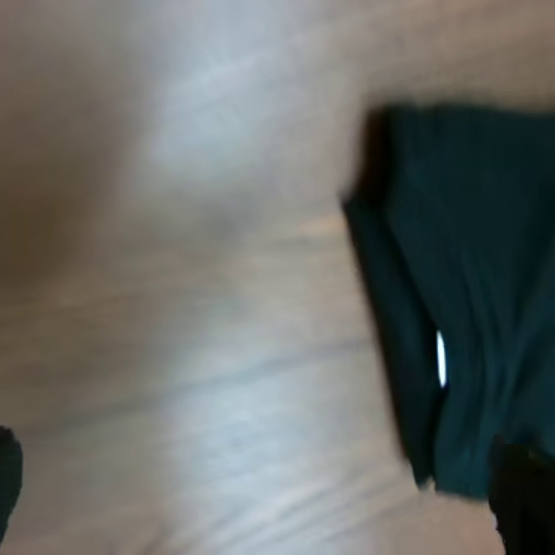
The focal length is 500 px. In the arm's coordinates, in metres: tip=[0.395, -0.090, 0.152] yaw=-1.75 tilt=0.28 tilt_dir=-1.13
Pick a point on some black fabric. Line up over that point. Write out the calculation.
Black fabric: pixel (540, 222)
Spot straight below the gripper: (183, 254)
Offset right in the image ~ 0.189 m
Offset up in the image ~ 0.013 m
Image right, in the arm's axes = (cos(yaw), sin(yaw)) = (cos(-1.75), sin(-1.75)) = (-0.178, -0.984)
Image up, in the arm's axes = (-sin(yaw), cos(yaw)) = (0.984, -0.178)
Move = offset right * image right + offset up * image up = 0.189 * (-0.178, -0.984) + 0.013 * (0.984, -0.178) = (-0.021, -0.188) m
Goal = tip + move = (0.395, -0.090) + (-0.021, -0.188) = (0.374, -0.278) m
Length of the move = sqrt((-0.021)**2 + (-0.188)**2) = 0.189 m
Lined up before moving (within 0.02 m)? 0.189 >= 0.02, so no
